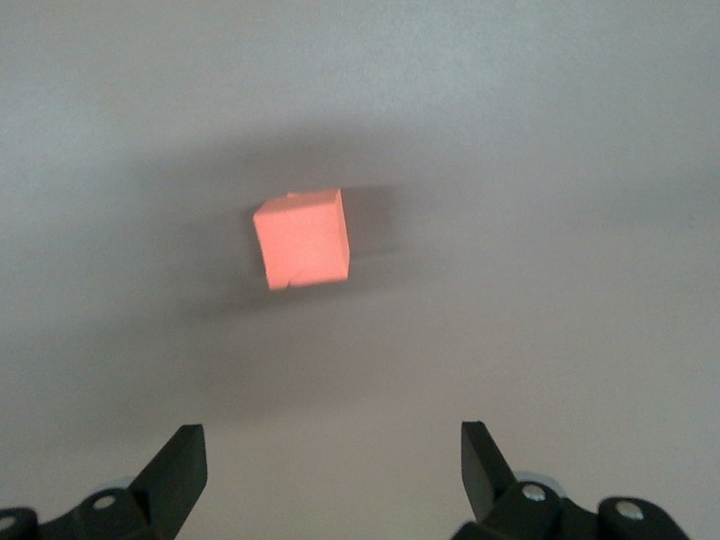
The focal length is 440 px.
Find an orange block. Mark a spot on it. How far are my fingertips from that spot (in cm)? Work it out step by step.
Where the fingertips would meet: at (334, 430), depth ≈ 16.4 cm
Orange block: at (300, 231), depth ≈ 32.8 cm
Forward = object depth − fingertip depth = 32.8 − 16.4 = 16.4 cm
Right of the fingertips ≈ -3.6 cm
Down from the fingertips ≈ -9.0 cm
Total distance = √(forward² + right² + down²) = √(16.4² + (-3.6)² + (-9.0)²) = 19.1 cm
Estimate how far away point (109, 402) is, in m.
0.449
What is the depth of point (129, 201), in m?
0.376
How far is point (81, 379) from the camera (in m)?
0.439
